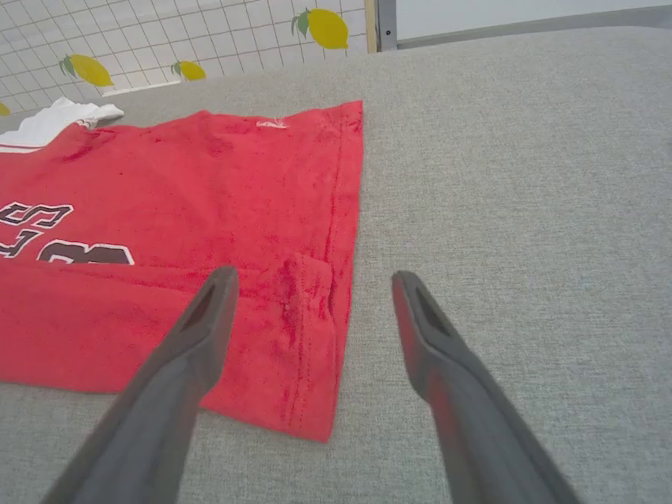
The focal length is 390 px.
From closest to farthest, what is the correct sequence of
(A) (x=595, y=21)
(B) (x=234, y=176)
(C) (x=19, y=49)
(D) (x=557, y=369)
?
(D) (x=557, y=369) < (B) (x=234, y=176) < (C) (x=19, y=49) < (A) (x=595, y=21)

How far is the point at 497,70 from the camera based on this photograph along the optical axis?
0.346 metres

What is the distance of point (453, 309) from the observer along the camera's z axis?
206 mm

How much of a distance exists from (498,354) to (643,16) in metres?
1.220

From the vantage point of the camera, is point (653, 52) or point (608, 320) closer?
point (608, 320)

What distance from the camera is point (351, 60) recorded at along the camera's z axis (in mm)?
407

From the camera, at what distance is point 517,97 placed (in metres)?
0.312

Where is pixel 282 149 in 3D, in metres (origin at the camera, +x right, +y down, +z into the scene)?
(-0.040, -0.079, 0.297)

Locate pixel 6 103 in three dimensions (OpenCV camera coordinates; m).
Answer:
(-0.909, -0.413, 0.979)

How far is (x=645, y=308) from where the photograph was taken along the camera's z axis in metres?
0.199

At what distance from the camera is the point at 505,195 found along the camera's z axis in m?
0.248

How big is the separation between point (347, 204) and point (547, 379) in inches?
5.55

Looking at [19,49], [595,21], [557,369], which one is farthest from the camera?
[595,21]

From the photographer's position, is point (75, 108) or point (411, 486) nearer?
point (411, 486)

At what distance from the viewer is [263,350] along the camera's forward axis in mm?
197

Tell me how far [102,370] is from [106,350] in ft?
0.037

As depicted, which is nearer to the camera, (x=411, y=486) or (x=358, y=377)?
(x=411, y=486)

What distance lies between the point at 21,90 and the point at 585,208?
127.9 cm

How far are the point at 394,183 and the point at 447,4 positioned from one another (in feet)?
3.069

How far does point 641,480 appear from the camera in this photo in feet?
0.529

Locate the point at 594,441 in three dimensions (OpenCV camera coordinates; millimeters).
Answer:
(106, 79, 170)

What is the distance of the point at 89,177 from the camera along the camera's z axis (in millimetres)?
312

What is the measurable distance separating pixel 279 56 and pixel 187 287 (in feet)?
2.637
